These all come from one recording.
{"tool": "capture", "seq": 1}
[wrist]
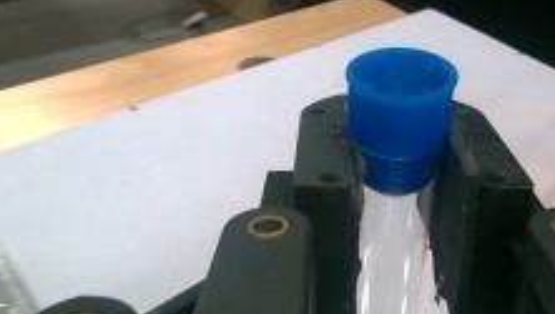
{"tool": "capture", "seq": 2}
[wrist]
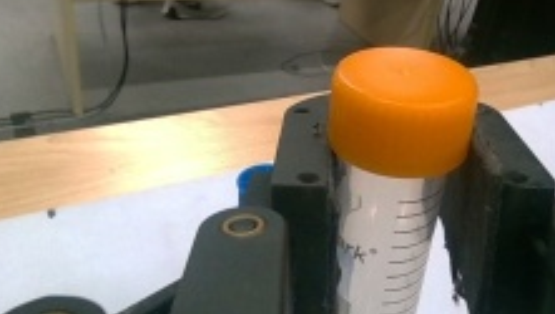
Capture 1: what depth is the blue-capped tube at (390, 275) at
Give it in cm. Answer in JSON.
{"result_cm": 10}
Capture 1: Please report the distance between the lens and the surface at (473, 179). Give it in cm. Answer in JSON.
{"result_cm": 8}
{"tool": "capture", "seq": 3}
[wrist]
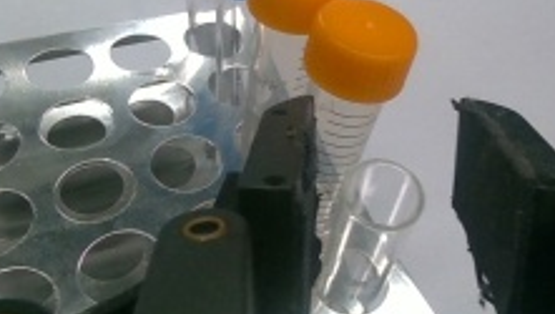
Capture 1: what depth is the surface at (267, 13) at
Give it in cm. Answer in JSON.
{"result_cm": 197}
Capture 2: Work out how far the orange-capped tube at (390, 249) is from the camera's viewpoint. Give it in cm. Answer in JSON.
{"result_cm": 9}
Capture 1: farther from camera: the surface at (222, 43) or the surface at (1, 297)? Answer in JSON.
{"result": "surface at (222, 43)"}
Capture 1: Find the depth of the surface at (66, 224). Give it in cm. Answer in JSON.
{"result_cm": 33}
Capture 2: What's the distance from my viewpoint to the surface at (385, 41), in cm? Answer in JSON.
{"result_cm": 205}
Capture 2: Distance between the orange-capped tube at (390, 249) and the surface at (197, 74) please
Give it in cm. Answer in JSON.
{"result_cm": 179}
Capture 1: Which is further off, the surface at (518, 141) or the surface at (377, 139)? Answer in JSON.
{"result": "surface at (518, 141)"}
